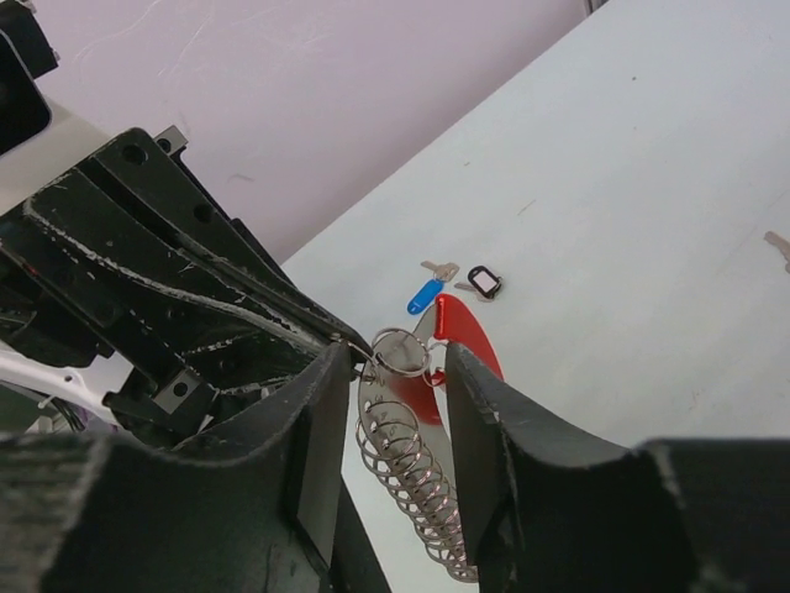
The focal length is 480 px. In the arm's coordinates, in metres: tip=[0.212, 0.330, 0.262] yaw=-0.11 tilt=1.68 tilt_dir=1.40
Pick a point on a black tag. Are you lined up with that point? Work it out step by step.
Black tag: at (483, 283)
Where the gripper would land if lowered straight down: (429, 392)
Offset right in the picture ~ -0.025 m, ignoring height (the point only appears right of the landing spot because of the viewpoint)
Offset up in the picture ~ 0.264 m
Picture right, in the arm's axes = (cos(yaw), sin(yaw)) = (cos(-0.11), sin(-0.11)) = (0.994, -0.110)
Picture up, in the arm's axes = (-sin(yaw), cos(yaw)) = (0.110, 0.994)
Move = offset right * picture right + offset up * picture up = -0.025 * (0.994, -0.110) + 0.264 * (0.110, 0.994) = (0.004, 0.265) m
Goal = tip + move = (0.212, 0.330) + (0.004, 0.265) = (0.216, 0.595) m
Distance to move = sqrt(0.004**2 + 0.265**2) = 0.265 m
Lined up (within 0.02 m)? 0.265 >= 0.02, so no
